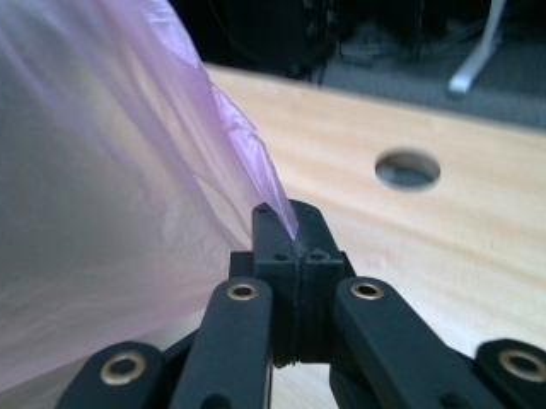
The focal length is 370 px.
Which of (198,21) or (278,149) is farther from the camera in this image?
(198,21)

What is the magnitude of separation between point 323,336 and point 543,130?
5.057 feet

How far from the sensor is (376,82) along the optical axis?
1648 millimetres

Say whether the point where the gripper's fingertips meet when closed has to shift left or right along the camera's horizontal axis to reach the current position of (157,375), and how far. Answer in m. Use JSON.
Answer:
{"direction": "left", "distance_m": 0.019}

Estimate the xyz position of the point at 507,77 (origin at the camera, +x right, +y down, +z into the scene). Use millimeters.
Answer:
(944, -513, 1538)

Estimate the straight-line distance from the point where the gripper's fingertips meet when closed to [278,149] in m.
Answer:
0.236

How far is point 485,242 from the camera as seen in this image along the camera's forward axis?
24.7 cm

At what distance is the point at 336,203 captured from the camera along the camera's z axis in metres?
0.286

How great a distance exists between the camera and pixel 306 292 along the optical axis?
0.255 feet

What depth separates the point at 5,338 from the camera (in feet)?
0.643

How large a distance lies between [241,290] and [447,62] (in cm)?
190.2

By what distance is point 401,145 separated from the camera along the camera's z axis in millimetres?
324

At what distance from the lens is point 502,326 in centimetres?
20.9

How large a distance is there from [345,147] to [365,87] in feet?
4.654

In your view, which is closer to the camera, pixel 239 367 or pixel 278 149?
pixel 239 367

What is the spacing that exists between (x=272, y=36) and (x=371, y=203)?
1.424 metres

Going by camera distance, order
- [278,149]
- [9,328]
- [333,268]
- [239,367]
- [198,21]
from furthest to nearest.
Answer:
[198,21] → [278,149] → [9,328] → [333,268] → [239,367]

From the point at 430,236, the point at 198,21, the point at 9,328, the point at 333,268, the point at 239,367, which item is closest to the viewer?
the point at 239,367

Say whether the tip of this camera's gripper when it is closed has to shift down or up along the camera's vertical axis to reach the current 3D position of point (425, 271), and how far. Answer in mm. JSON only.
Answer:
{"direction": "down", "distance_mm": 36}

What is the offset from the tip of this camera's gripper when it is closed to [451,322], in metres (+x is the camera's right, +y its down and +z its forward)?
(0.097, 0.060, 0.100)

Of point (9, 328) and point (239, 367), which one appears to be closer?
point (239, 367)

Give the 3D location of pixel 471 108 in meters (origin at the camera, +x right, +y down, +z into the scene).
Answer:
(0.747, -0.363, 1.432)

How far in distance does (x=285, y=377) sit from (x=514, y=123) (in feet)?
4.802

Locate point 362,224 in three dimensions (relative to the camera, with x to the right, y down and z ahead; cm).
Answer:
(6.4, 1.4, 26.9)

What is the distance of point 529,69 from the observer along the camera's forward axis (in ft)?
5.121

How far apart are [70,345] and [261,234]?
177 millimetres

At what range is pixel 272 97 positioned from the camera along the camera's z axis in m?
0.406
